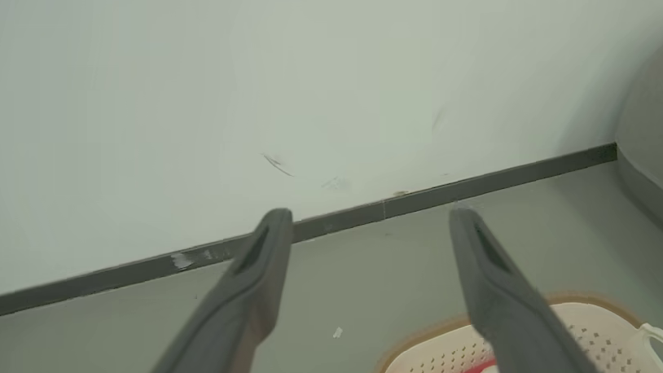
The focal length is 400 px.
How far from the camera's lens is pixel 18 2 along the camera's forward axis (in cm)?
42.5

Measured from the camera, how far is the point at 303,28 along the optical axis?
0.483 metres

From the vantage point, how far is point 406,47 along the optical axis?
20.41 inches

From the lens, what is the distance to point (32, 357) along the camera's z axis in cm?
62.7

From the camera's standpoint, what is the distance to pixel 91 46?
46.4 cm

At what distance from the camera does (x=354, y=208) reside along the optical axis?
27.79 inches

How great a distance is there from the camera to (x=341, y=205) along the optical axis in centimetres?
69.9

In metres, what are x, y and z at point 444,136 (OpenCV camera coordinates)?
(0.183, -0.081, 0.631)

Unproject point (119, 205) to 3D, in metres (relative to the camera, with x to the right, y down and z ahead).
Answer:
(-0.307, 0.027, 0.620)

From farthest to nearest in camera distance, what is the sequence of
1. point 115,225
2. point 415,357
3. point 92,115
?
1. point 115,225
2. point 92,115
3. point 415,357

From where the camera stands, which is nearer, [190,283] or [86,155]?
[86,155]

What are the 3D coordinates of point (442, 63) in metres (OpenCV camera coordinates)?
(0.156, -0.173, 0.541)

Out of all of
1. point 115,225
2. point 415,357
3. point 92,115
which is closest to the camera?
point 415,357

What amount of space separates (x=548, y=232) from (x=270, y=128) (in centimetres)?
47.8

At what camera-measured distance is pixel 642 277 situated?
548mm

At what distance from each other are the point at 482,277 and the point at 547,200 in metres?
0.698

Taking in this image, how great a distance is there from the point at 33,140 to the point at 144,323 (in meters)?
0.298

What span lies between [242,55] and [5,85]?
26.7 centimetres

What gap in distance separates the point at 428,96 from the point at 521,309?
0.536 m

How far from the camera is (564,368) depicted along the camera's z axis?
0.060 metres

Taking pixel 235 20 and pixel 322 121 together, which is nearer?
pixel 235 20

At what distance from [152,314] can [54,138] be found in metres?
0.291

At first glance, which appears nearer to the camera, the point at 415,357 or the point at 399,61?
the point at 415,357
